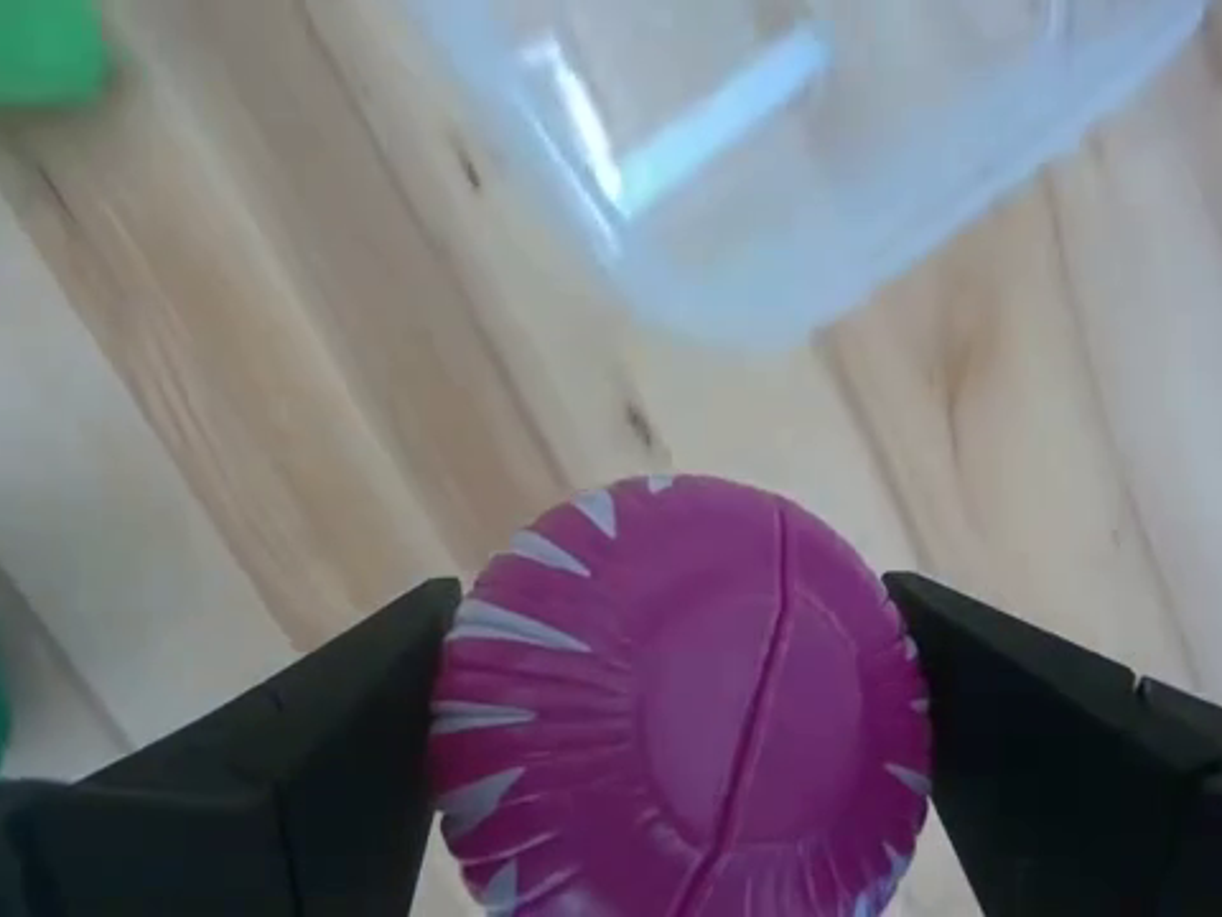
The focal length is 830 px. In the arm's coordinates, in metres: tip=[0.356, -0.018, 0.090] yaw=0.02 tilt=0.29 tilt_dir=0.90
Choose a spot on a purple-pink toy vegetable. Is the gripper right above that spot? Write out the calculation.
Purple-pink toy vegetable: at (673, 686)
Going straight down, the gripper lands at: (674, 604)
Offset right in the image ≈ -0.009 m
Offset up in the image ≈ 0.002 m
Image right, in the arm's axes = (cos(yaw), sin(yaw)) = (cos(0.02), sin(0.02)) = (1.000, 0.020)
Image up, in the arm's axes = (-sin(yaw), cos(yaw)) = (-0.020, 1.000)
Move = offset right * image right + offset up * image up = -0.009 * (1.000, 0.020) + 0.002 * (-0.020, 1.000) = (-0.009, 0.002) m
Target = tip + move = (0.356, -0.018) + (-0.009, 0.002) = (0.347, -0.016) m
Length of the move = sqrt((-0.009)^2 + 0.002^2) = 0.009 m
Lined up (within 0.02 m)? 0.009 < 0.02, so yes
